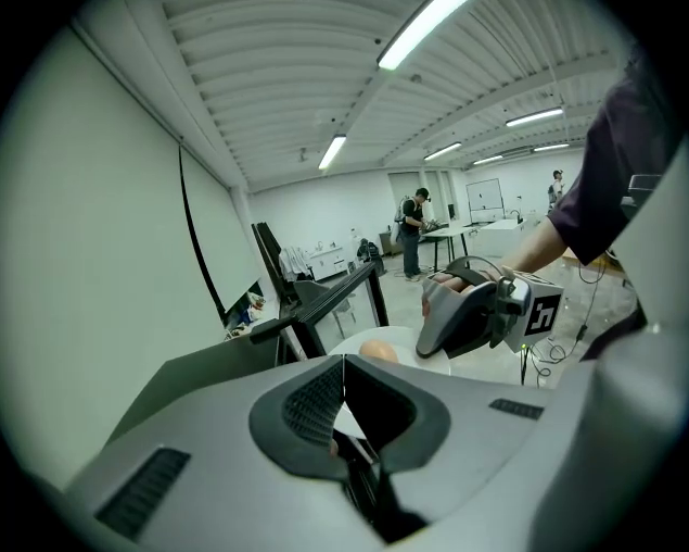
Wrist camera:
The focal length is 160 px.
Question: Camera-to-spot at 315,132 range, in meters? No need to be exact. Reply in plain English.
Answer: Roughly 2.2 m from the viewpoint.

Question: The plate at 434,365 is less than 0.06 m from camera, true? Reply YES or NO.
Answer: NO.

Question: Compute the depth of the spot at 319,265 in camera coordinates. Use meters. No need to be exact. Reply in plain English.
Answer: The depth is 4.0 m.

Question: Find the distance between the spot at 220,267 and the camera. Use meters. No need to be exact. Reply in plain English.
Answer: Roughly 1.5 m.

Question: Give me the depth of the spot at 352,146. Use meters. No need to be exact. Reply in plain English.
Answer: The depth is 2.9 m.

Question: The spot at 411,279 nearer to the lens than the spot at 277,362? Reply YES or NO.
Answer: NO.

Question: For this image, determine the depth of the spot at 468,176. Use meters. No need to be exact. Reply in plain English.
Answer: Close to 4.5 m.

